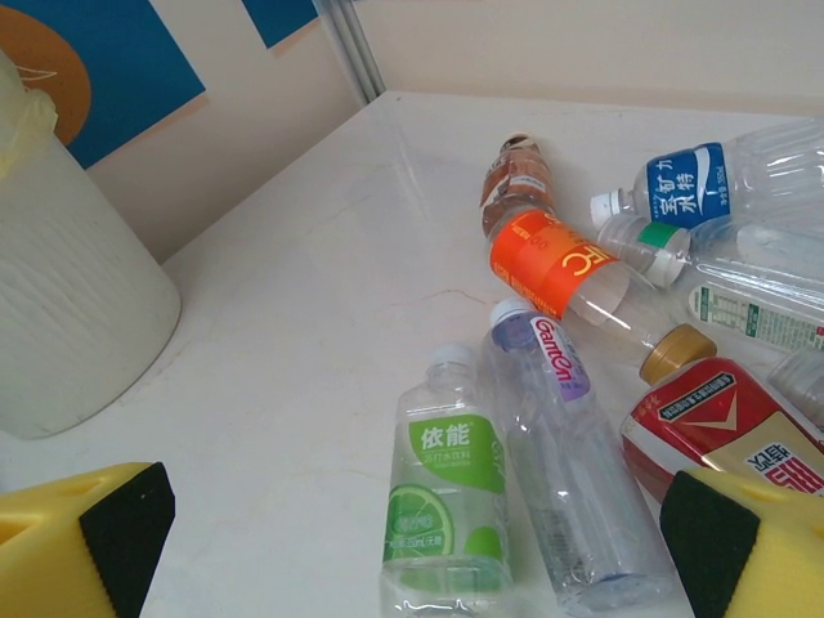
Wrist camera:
Input: If you read the photo like a line of Hebrew text, does the purple-label bottle at [567, 464] come after or before the middle?
Output: before
Input: After a horizontal flip (left swapped with right), which half of the image would the purple-label bottle at [567, 464] be in, right or left?
Output: left
